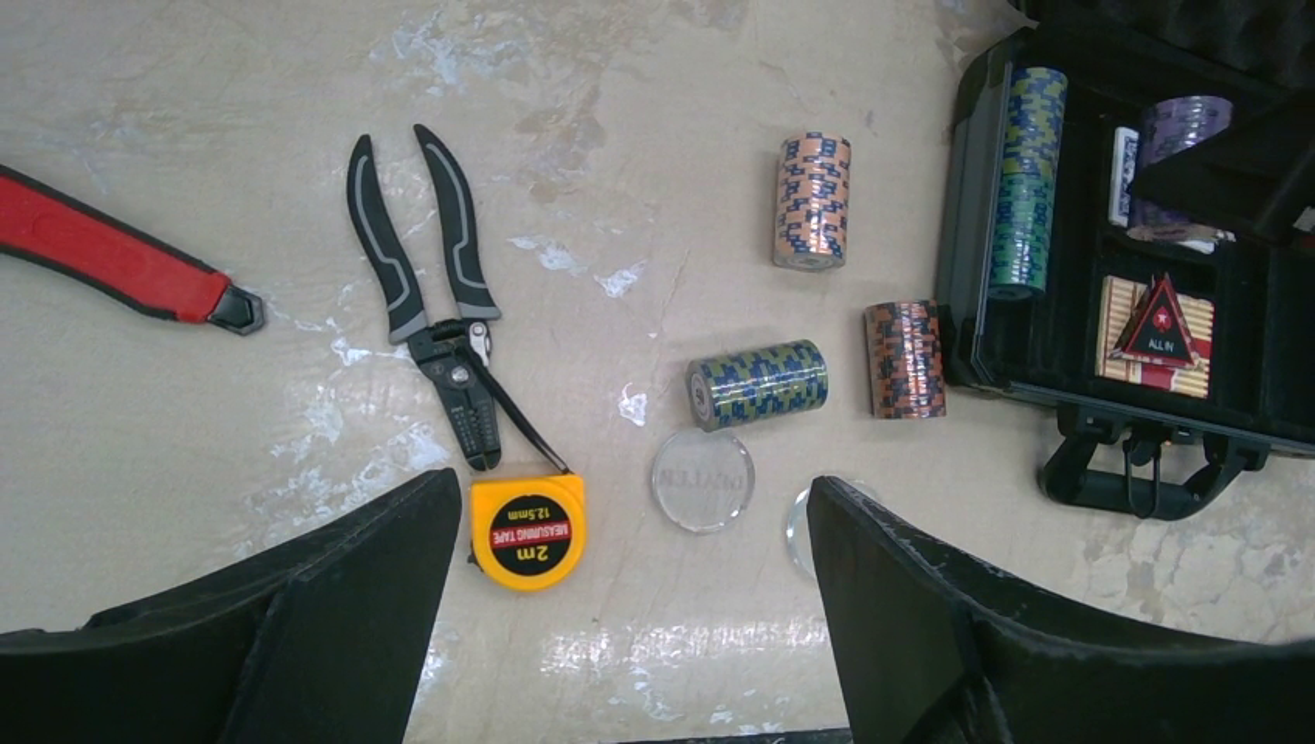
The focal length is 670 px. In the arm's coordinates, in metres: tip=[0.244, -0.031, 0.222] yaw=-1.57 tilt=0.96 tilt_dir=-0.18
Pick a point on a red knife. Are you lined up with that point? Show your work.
Red knife: at (56, 233)
Where the gripper would land, going straight down: (548, 459)
Offset right in the picture ≈ -0.215 m
Offset up in the picture ≈ 0.096 m
Picture right, in the arm's axes = (cos(yaw), sin(yaw)) = (cos(-1.57), sin(-1.57)) = (0.001, -1.000)
Picture up, in the arm's axes = (-sin(yaw), cos(yaw)) = (1.000, 0.001)
Move = offset right × picture right + offset up × picture up = -0.215 × (0.001, -1.000) + 0.096 × (1.000, 0.001) = (0.096, 0.215) m
Goal = tip + move = (0.244, -0.031) + (0.096, 0.215) = (0.340, 0.184) m
Length of the move = √(0.096² + 0.215²) = 0.235 m
Lined up (within 0.02 m)? 0.235 ≥ 0.02, so no
